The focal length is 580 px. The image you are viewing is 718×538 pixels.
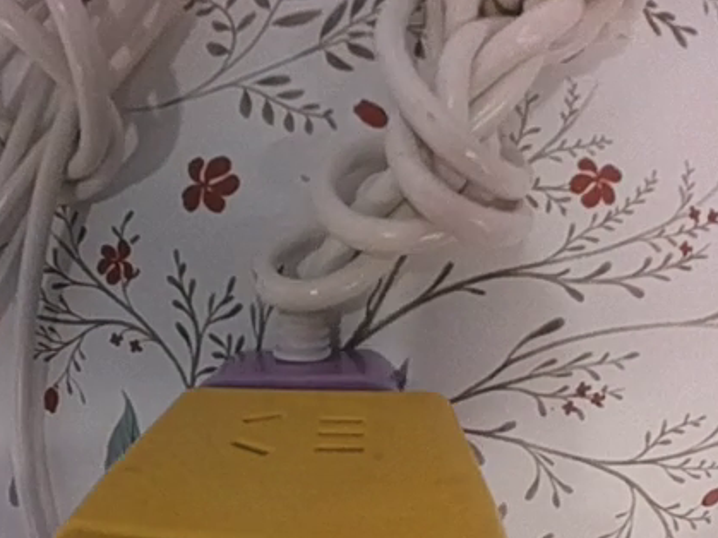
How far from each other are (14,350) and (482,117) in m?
0.146

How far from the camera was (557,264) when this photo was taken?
5.90 inches

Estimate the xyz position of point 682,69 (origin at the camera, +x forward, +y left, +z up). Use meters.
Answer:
(0.145, -0.094, 0.058)

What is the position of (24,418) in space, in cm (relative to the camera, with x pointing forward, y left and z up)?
(15.9, 10.5, -4.7)

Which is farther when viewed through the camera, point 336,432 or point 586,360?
point 586,360

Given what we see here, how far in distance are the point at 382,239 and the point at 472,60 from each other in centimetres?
4.3

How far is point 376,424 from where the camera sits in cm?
9.9

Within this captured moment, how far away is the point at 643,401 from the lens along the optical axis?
0.488 ft

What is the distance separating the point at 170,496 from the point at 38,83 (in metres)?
0.126

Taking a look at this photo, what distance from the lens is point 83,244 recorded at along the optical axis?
16.0 cm

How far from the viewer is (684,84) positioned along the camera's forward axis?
14.5 cm

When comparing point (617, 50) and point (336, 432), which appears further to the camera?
point (617, 50)

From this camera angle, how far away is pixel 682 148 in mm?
146

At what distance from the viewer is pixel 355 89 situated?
0.153 meters

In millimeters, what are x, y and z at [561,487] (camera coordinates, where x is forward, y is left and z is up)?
(151, -58, -60)

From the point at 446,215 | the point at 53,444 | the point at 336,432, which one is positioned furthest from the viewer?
the point at 53,444

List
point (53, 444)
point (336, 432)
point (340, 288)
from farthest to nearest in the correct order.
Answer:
point (53, 444)
point (340, 288)
point (336, 432)

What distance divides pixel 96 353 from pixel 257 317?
0.052 meters

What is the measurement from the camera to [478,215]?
4.57 inches

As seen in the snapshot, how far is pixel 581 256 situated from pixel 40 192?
0.146m

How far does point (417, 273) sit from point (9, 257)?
125 millimetres

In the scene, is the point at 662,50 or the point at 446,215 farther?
the point at 662,50

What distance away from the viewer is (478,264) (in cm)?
15.1
